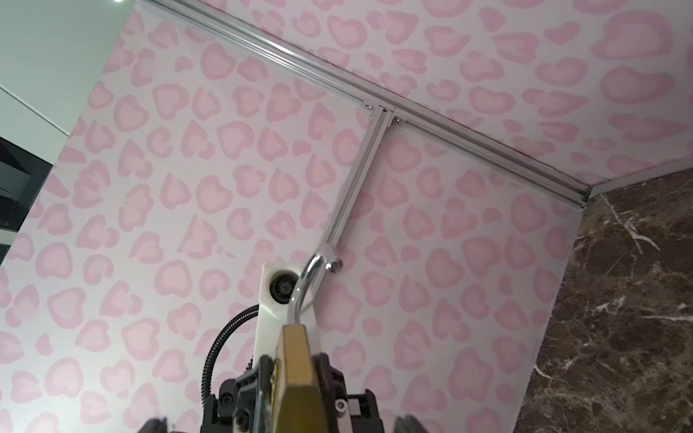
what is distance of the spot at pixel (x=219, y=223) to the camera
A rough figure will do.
around 68 cm
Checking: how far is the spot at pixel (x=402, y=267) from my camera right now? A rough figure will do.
around 74 cm
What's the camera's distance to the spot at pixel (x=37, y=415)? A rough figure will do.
around 56 cm
